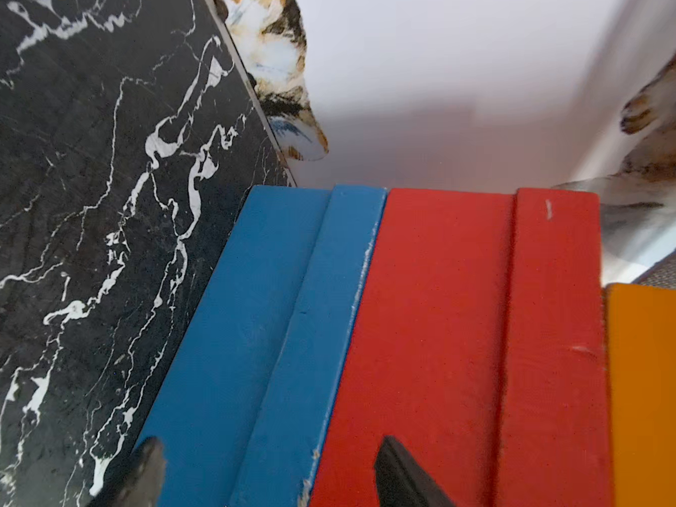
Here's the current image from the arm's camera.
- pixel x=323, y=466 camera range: 18 cm
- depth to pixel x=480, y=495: 17 cm
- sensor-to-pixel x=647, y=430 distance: 17 cm
